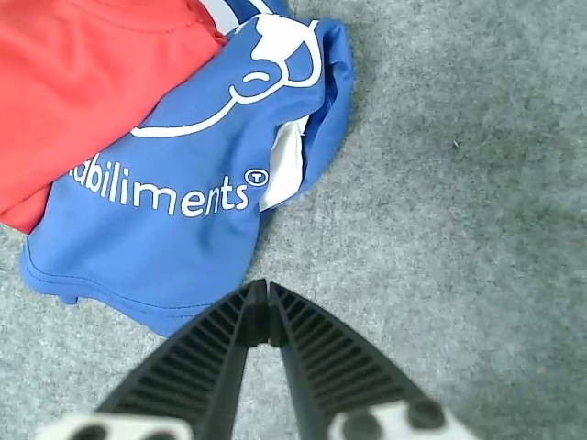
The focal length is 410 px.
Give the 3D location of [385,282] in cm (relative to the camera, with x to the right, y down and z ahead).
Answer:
(5.9, 3.9, 25.9)

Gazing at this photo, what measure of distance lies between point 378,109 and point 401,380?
0.650ft

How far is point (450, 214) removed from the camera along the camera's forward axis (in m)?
0.251

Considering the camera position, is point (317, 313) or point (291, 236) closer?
point (317, 313)

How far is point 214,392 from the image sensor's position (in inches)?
3.36

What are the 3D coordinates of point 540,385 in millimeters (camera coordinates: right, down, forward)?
(151, 100, 252)

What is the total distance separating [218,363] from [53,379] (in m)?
0.262

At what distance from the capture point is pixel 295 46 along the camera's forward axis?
0.187 metres

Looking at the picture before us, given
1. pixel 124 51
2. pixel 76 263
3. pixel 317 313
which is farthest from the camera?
pixel 76 263

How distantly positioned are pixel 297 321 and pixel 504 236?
0.620ft

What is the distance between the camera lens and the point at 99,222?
20.9 centimetres

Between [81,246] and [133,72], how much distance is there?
0.311 feet

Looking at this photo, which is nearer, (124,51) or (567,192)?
(124,51)

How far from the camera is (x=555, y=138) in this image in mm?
241

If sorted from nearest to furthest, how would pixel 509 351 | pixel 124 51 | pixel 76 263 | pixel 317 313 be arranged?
pixel 317 313 → pixel 124 51 → pixel 76 263 → pixel 509 351

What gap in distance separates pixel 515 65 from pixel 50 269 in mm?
289

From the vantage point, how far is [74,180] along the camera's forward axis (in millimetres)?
219

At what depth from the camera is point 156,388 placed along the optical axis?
86mm

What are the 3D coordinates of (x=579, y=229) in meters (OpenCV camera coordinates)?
(0.168, 0.005, 0.243)

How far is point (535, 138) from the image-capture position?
242 millimetres

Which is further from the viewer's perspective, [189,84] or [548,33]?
[548,33]

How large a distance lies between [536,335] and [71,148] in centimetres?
28.3

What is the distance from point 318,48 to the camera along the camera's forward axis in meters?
0.189
